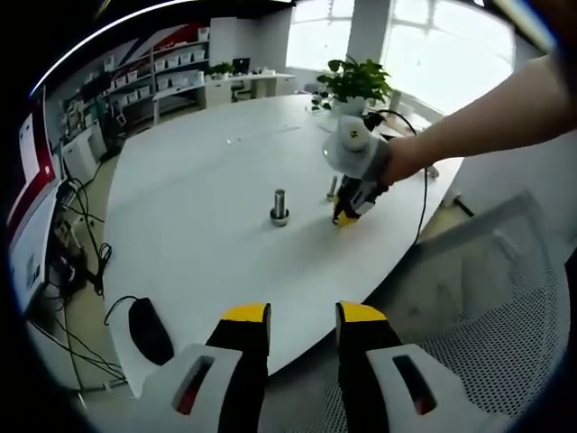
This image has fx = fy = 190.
Between point x=164, y=311 and the potted plant @ x=356, y=81, what's the distance? Tell me briefly.
=> Somewhere around 1.138m.
What distance is the potted plant @ x=356, y=81 from the camera at? Answer in a sentence.
=> The depth is 0.771m.
Next, the distance between point x=299, y=306 and the stud @ x=280, y=206. Answer in a sentence.
=> That's roughly 0.166m.
How far from the camera would you say the stud @ x=280, y=206 is? Tell me briefly.
=> About 0.325m from the camera.
Estimate the camera's range to point x=164, y=311. Answer in a sentence.
=> That's 0.215m.
What is the Euclidean distance between point x=279, y=185 and point x=154, y=330? Answer in a sentence.
=> That's roughly 0.384m.
